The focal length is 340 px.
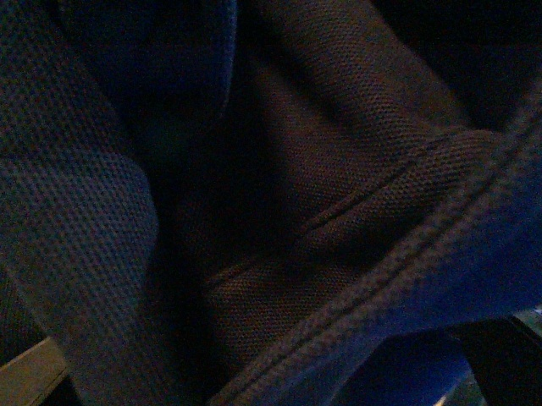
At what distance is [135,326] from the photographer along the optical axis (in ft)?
0.20

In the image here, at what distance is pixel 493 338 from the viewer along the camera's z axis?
7.9 cm

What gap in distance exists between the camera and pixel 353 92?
0.07m

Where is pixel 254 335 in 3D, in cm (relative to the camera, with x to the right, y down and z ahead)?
(-0.3, 2.7, 7.0)

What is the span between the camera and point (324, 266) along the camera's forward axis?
71 millimetres

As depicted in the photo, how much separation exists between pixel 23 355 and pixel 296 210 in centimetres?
6.1

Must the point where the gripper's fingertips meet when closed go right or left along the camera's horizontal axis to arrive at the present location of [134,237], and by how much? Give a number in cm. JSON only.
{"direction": "left", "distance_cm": 3.6}

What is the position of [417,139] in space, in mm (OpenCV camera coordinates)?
(27, -13, 62)

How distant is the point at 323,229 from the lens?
6.9 centimetres

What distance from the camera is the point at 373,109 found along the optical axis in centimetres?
6.5

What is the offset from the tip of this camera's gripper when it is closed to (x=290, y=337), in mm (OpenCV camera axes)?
(-7, 4, -44)

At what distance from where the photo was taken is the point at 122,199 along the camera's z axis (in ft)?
0.20

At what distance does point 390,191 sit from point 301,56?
3.4 cm

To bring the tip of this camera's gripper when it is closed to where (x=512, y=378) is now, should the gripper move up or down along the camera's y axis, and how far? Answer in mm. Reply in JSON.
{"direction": "down", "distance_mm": 20}

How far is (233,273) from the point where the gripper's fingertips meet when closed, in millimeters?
33

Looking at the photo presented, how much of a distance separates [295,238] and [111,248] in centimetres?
3.6

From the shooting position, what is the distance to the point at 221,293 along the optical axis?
0.07 metres

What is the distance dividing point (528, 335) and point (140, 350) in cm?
7.9

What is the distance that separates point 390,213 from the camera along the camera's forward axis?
62 mm

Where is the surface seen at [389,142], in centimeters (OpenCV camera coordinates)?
(2.2, -1.2, 6.3)

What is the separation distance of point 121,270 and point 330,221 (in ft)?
0.13

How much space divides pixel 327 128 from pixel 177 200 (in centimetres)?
3.9
